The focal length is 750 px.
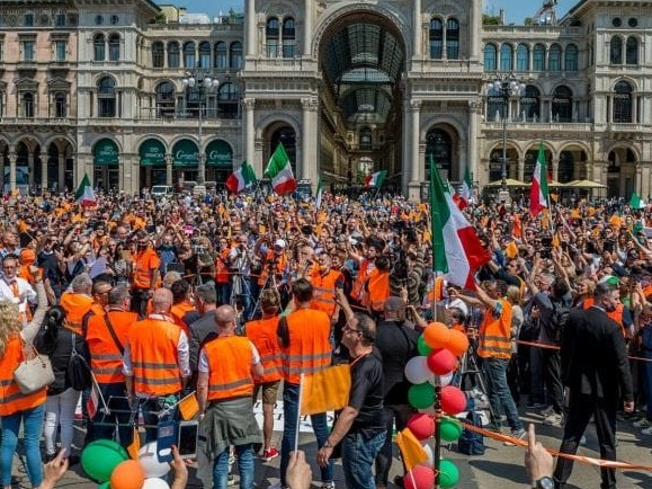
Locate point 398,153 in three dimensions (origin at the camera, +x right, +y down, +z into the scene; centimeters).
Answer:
(707, -890, 7357)

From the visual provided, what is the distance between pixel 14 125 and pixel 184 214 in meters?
43.3

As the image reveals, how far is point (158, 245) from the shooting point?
1576 centimetres

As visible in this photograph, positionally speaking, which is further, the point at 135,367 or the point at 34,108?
the point at 34,108

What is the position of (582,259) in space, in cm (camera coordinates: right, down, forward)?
(457, 27, 1340)

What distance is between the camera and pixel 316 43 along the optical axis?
54757 mm

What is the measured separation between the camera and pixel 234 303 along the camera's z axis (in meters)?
14.1

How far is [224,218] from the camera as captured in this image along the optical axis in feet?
77.0

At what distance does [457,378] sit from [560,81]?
186 ft

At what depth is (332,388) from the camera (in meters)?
5.82

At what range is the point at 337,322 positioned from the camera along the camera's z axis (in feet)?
37.2

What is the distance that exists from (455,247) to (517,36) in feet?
184

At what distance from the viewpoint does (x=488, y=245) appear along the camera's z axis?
14.3m

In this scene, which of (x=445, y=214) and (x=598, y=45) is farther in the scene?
(x=598, y=45)

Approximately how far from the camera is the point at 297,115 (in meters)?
55.5

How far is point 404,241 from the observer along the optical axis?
1838 cm

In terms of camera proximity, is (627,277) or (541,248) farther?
(541,248)

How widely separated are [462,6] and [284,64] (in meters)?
13.8

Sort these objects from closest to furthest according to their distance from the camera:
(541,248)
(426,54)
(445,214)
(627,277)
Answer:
1. (445,214)
2. (627,277)
3. (541,248)
4. (426,54)

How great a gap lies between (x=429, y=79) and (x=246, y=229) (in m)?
37.0

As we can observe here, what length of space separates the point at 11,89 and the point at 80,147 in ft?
26.1

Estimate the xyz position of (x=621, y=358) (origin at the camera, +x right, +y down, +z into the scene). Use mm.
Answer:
(2587, 999, 6629)

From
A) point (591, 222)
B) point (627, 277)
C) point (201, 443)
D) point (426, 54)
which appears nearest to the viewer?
point (201, 443)
